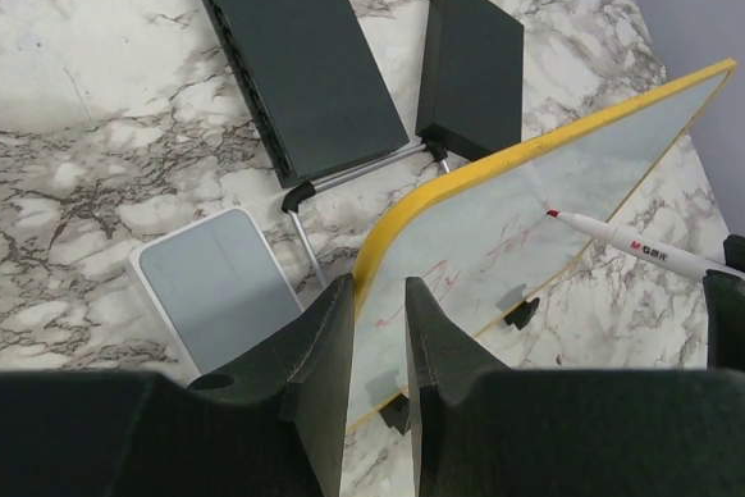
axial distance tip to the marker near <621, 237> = 0.053 m
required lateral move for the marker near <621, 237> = right
